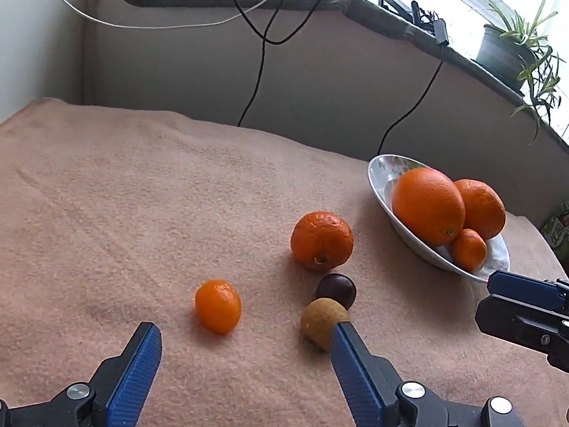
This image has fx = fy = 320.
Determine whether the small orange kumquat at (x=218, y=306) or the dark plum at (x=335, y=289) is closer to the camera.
the small orange kumquat
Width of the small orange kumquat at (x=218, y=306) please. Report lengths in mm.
24 millimeters
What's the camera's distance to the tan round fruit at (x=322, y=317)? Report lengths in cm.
16.2 centimeters
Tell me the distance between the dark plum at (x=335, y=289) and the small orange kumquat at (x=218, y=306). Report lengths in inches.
2.8 inches
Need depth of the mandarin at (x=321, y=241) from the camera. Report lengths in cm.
19.1 centimeters
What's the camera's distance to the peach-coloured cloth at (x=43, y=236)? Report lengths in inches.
6.9 inches
